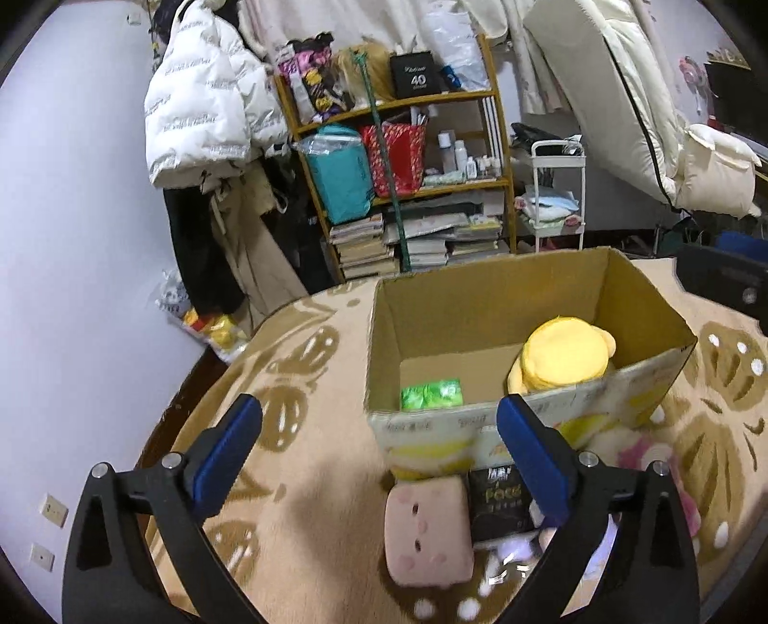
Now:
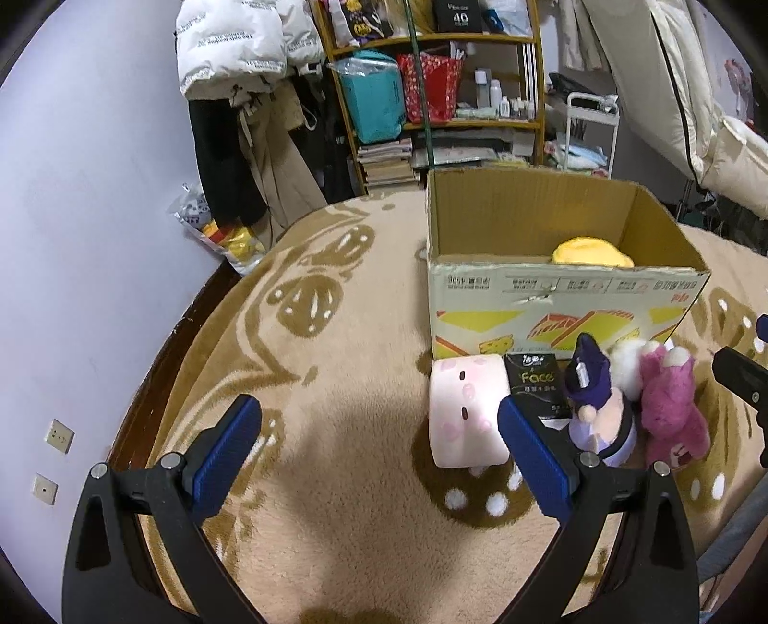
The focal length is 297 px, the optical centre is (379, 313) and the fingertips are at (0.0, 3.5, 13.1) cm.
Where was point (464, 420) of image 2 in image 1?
[418, 552]
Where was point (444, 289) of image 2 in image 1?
[385, 433]
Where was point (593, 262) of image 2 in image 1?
[558, 369]
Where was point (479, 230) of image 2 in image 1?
[440, 333]
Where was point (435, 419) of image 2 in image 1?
[390, 550]
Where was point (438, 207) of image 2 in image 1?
[385, 326]
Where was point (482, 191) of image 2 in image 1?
[435, 294]
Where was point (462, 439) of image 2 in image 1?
[419, 566]
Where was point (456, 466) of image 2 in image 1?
[420, 585]
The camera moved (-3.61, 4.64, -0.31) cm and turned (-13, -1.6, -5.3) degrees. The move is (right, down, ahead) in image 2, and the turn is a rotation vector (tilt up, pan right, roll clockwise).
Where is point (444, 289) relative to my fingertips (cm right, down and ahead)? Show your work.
Same point in image 1: (385, 433)
Lens distortion: too large to triangulate
Depth ≈ 17.8 cm
Right of the camera = (x − centre x) × depth / focal length = (444 − 379) × 17.8 / 297 = 3.9 cm
Down from the camera = (y − centre y) × depth / focal length = (289 − 313) × 17.8 / 297 = -1.4 cm
Offset = (right, down, depth) − fingertips = (3.9, -1.4, 17.8) − (0.0, 3.5, 13.1) = (3.9, -4.9, 4.7) cm
Would the fingertips close on that exact spot? no
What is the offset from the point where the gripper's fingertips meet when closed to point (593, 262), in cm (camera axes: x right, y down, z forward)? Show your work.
Same point in image 1: (558, 369)
Lens distortion: too large to triangulate
Depth ≈ 22.8 cm
Right of the camera ≈ 20.5 cm
Down from the camera ≈ -4.9 cm
Offset = (right, down, depth) − fingertips = (20.5, -4.9, 22.8) − (0.0, 3.5, 13.1) = (20.5, -8.4, 9.7) cm
Would the fingertips close on that exact spot? no
